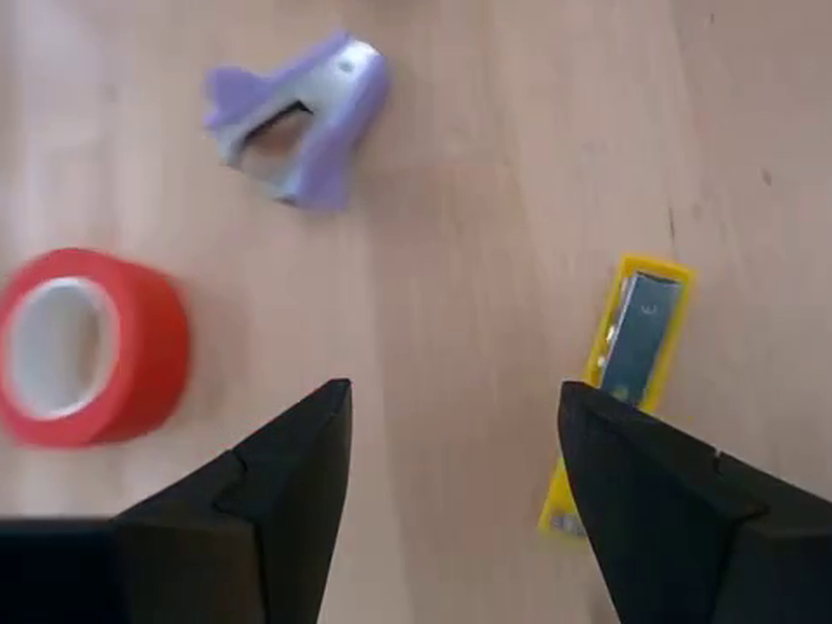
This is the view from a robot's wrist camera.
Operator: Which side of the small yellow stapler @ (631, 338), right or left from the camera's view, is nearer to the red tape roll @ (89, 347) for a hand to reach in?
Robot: left
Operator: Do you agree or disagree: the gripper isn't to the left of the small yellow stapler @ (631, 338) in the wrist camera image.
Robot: disagree
